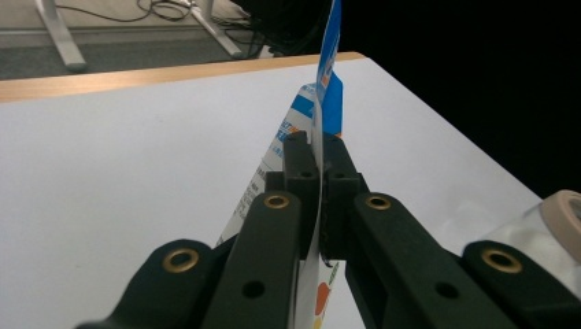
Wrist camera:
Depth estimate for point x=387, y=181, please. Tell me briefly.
Roughly 0.333 m.
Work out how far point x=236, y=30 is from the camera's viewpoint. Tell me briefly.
It's 1.826 m away.
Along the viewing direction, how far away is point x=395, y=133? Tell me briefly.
Looks like 0.408 m.
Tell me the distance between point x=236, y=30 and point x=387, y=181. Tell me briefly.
approx 1.768 m
